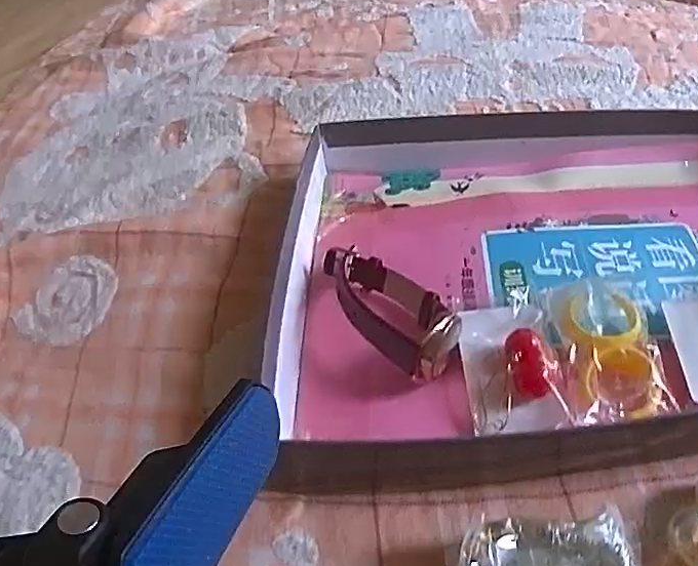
[INFO] lens-to-spot at pixel (238,93) distance: 19.8 inches
[INFO] lens-to-spot at pixel (577,453) distance: 8.8 inches
[INFO] lens-to-spot at pixel (626,432) distance: 8.4 inches
[INFO] lens-to-spot at pixel (258,3) distance: 26.9 inches
